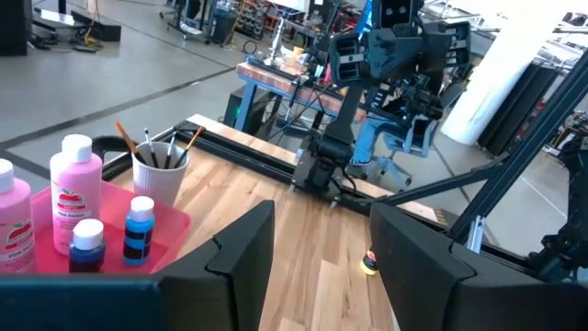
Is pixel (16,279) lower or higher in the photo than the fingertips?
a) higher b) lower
b)
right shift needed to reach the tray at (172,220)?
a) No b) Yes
a)
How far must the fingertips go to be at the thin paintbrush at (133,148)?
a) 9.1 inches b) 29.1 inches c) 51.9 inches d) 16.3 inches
d)
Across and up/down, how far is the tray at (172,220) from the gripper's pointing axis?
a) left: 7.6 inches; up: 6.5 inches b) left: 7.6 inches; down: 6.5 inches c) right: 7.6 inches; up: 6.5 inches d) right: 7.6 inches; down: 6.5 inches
b)
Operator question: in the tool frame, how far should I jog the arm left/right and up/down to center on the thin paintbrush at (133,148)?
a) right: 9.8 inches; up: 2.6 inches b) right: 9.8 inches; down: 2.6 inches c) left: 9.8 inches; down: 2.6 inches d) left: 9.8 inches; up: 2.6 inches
c)
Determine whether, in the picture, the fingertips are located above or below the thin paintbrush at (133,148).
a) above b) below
b)
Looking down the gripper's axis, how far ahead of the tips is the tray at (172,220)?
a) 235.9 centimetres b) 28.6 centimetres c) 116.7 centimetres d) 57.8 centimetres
b)
